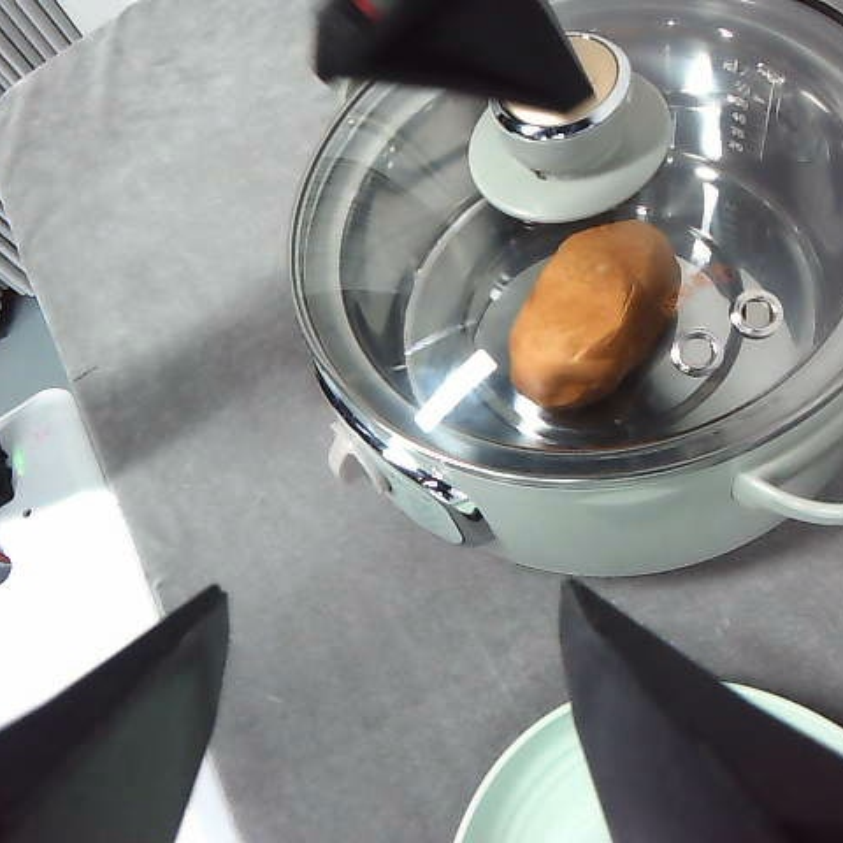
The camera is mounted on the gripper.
The physical width of the potato comes out to 60 millimeters.
In this image, the depth of the green plate is roughly 342 millimeters.
Tip to tip, the potato measures about 90 millimeters.
The green plate at column 515, row 791 and the potato at column 594, row 313 sit about 206 millimeters from each other.
